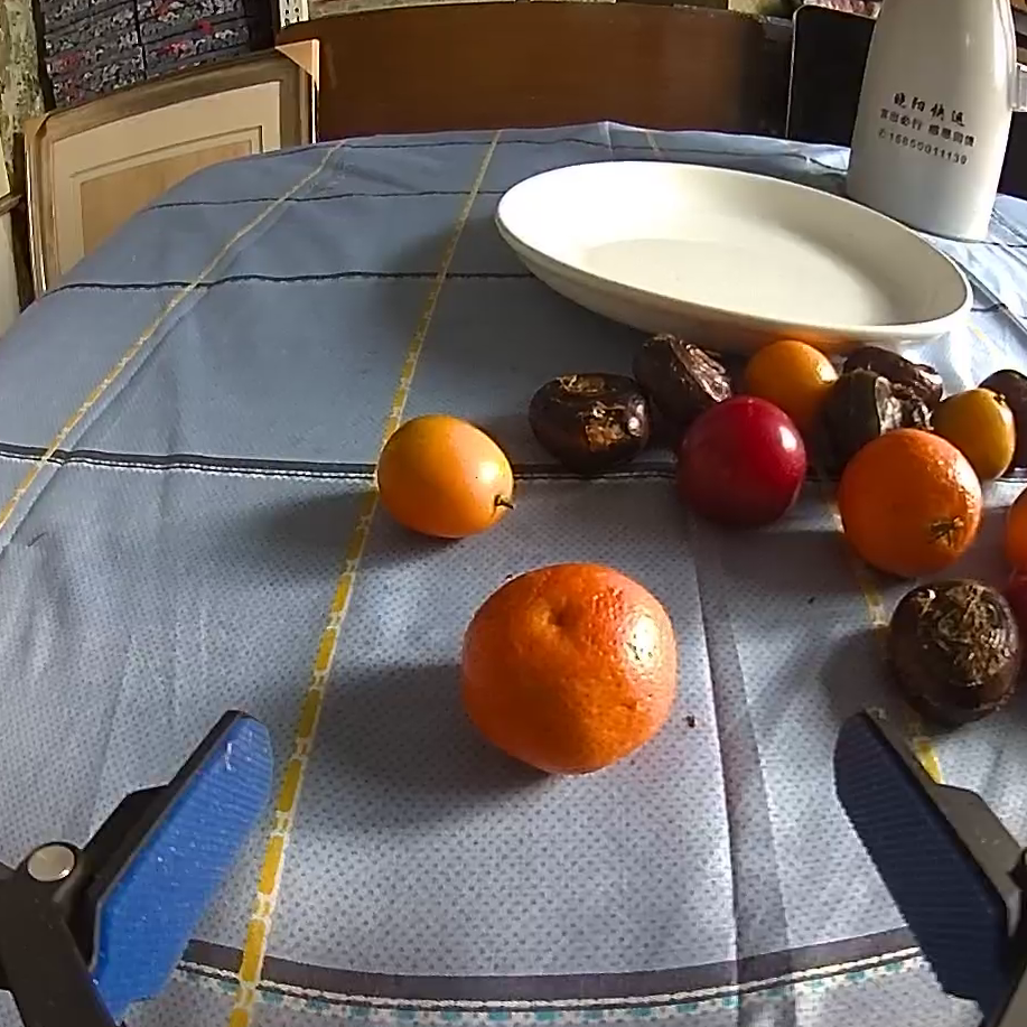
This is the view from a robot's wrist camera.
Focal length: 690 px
(1) Relative to the large orange @ [570, 666], tell me if the red apple @ [744, 464] is right or left in the image.
[A] right
[B] left
Solution: [A] right
(2) To get the white plate @ [713, 257] onto the large orange @ [570, 666], is the required image direction down or up?
[A] up
[B] down
Solution: [B] down
(3) Looking at the frame, which way is the large orange @ [570, 666] from the white thermos jug @ [937, 95], up or down?
[A] up
[B] down
Solution: [B] down
(4) Across the image, toward the white plate @ [713, 257], which way does the white thermos jug @ [937, 95] need to go? Left or right?
[A] right
[B] left
Solution: [B] left
(5) Which way in the image, up or down, should the robot move the red apple @ [744, 464] to put it at the white thermos jug @ [937, 95]?
[A] down
[B] up
Solution: [B] up
(6) Is the 0.02 m finger gap too small to fit the red apple @ [744, 464]?
[A] No
[B] Yes
Solution: [B] Yes
